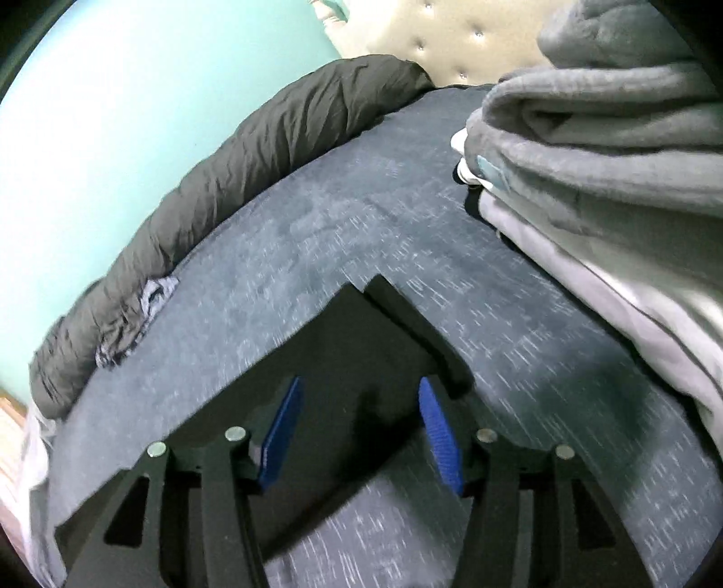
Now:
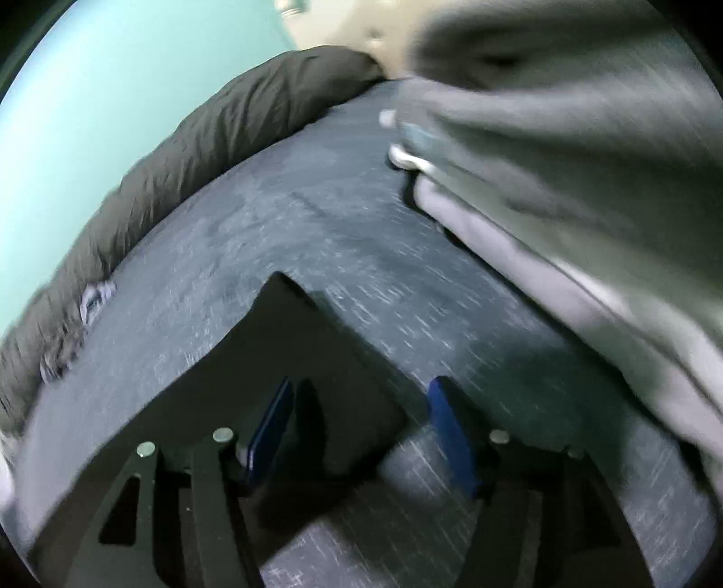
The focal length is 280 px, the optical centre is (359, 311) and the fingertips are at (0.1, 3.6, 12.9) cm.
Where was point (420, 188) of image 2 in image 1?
[484, 202]
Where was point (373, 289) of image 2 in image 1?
[448, 282]
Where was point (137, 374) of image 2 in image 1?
[216, 359]
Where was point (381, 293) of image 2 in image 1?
[455, 285]
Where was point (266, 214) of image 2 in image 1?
[339, 216]
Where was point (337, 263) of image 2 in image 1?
[415, 261]
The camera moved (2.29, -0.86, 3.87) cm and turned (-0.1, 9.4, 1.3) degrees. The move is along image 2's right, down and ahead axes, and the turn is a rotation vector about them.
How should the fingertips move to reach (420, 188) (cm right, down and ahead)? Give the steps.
In image 1: (484, 202)
Lens distortion: too large to triangulate
Depth ≈ 16.2 cm
Right of the camera ≈ 3.8 cm
Down from the camera ≈ -7.7 cm
From the fingertips = (right, down, depth) - fingertips = (3.8, -7.7, 16.2) - (0.1, 3.6, 12.9) = (3.7, -11.3, 3.3) cm
Is that point where the fingertips would close? no
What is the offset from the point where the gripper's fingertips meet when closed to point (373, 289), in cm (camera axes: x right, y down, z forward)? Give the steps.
In image 1: (448, 282)
Lens distortion: too large to triangulate
Depth ≈ 16.5 cm
Right of the camera = (x - centre x) × depth / focal length = (373 - 359) × 16.5 / 280 = 0.8 cm
Down from the camera = (y - centre y) × depth / focal length = (289 - 311) × 16.5 / 280 = -1.3 cm
From the fingertips = (right, down, depth) - fingertips = (0.8, -1.3, 16.5) - (0.1, 3.6, 12.9) = (0.7, -4.9, 3.6) cm
Is that point where the fingertips would close? no
